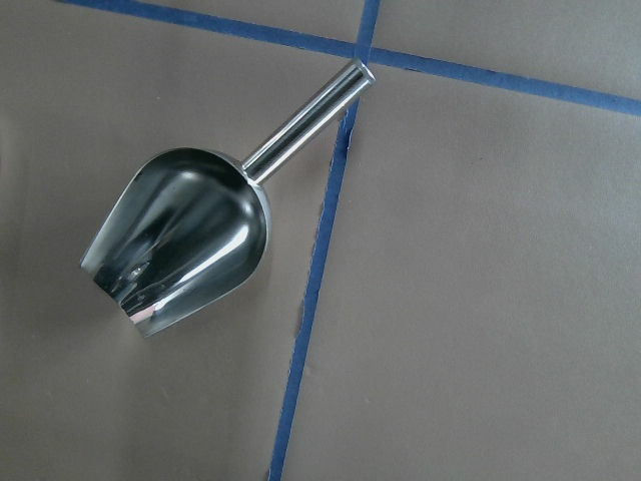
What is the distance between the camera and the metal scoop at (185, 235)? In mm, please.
302mm
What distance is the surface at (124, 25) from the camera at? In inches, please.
12.5in
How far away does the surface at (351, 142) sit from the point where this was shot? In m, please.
0.322m
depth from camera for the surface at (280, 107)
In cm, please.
32.1cm
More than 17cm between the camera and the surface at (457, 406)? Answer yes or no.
yes
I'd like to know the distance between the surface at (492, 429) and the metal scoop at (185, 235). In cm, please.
26.2cm
